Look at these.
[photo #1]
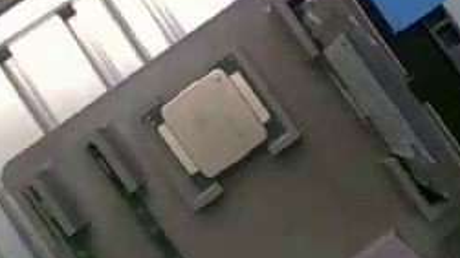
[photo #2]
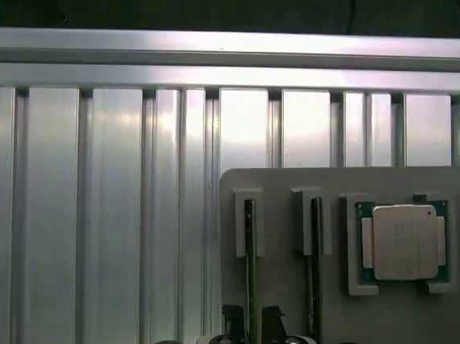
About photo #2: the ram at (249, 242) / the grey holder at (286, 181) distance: 47 mm
